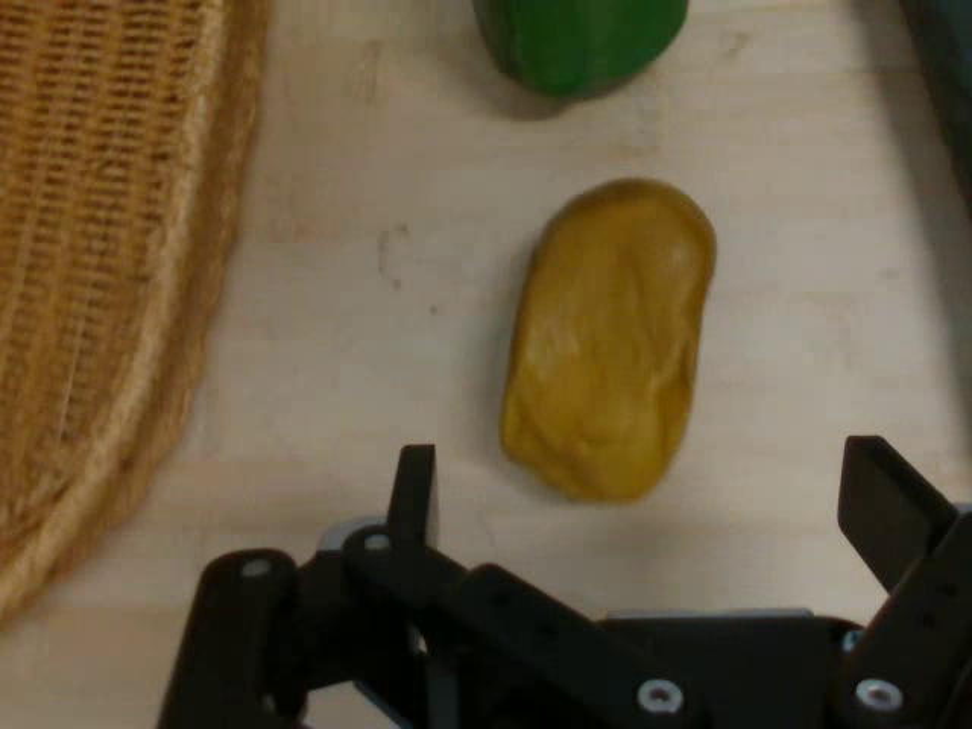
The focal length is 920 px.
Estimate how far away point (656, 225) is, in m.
0.262
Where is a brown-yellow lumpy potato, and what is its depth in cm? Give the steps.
Position in the image: (611, 337)
Edges: (580, 500), (633, 179)
Span in pixels = sqrt((633 - 580)^2 + (500 - 179)^2) = 325 px
Actual span ≈ 9.6 cm
Distance from the camera = focal length * actual span / span in pixels = 920 * 9.6 / 325 = 27.2 cm
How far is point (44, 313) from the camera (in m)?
0.330
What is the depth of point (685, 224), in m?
0.263
